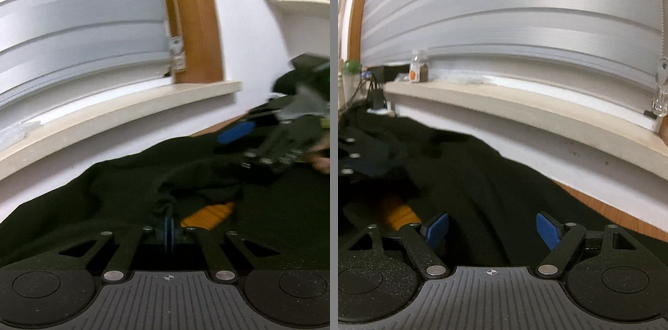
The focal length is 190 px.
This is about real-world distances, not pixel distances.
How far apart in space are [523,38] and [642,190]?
31.7 cm

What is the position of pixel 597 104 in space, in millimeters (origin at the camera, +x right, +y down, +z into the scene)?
(163, -104, 286)

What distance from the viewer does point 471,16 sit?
331mm

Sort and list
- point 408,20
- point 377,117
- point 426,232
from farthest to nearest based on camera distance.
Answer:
point 408,20
point 377,117
point 426,232

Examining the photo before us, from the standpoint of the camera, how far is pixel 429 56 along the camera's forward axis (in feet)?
1.456

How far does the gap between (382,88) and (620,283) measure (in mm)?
635

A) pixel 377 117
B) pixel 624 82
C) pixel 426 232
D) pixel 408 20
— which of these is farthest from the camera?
pixel 408 20

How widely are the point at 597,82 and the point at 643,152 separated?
16.3 cm

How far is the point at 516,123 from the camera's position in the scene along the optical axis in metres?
0.294

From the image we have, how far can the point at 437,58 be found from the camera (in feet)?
1.415

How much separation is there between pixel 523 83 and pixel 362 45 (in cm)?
109.0

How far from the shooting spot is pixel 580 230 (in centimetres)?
8.7

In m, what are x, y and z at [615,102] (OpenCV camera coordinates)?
(0.189, -0.106, 0.268)

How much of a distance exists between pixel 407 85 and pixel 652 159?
0.480 metres

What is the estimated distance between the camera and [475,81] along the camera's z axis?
369 mm

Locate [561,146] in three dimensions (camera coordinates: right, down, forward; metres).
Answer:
(0.084, -0.027, 0.263)

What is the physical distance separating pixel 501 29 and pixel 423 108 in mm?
262

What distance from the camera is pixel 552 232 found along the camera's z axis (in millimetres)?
103

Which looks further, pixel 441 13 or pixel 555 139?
pixel 441 13

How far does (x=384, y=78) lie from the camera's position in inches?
17.27

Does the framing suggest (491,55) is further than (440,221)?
Yes

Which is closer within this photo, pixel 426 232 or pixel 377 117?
pixel 426 232

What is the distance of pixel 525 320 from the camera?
0.121ft
